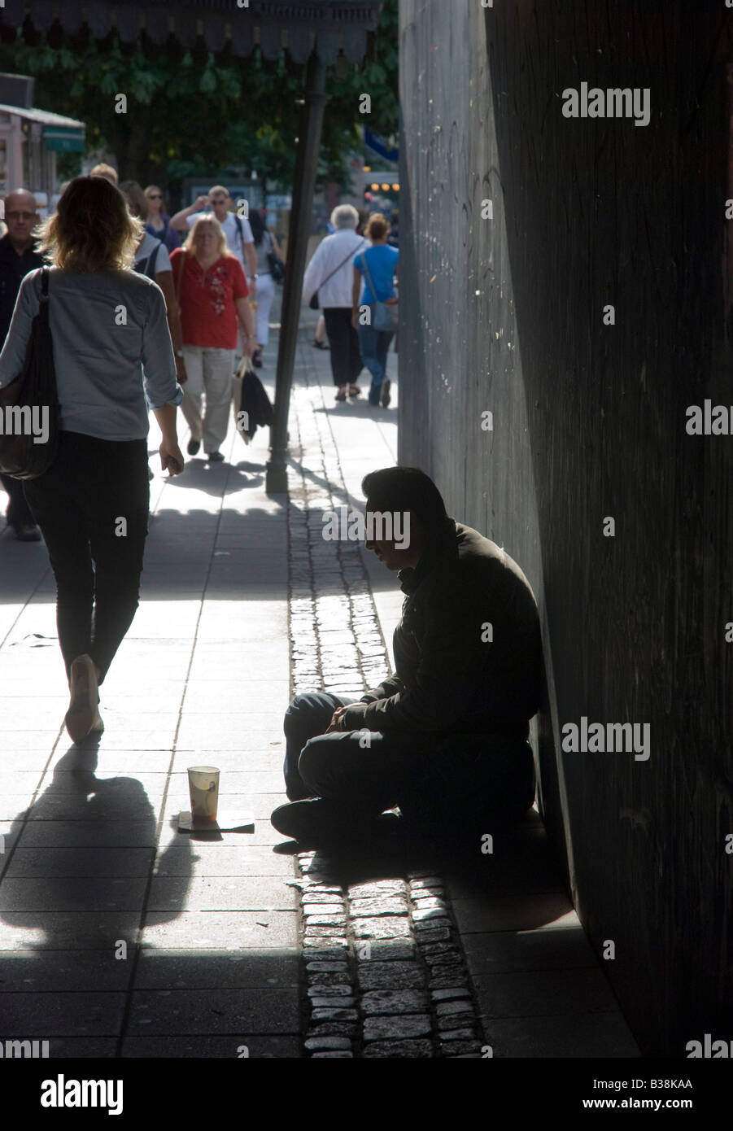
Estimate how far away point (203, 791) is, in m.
5.199
